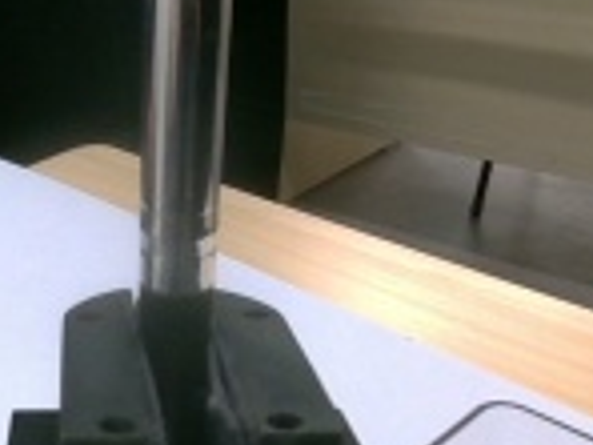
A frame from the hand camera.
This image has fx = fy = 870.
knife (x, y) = Not in this picture.
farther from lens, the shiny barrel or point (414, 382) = point (414, 382)
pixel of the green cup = No green cup in view.
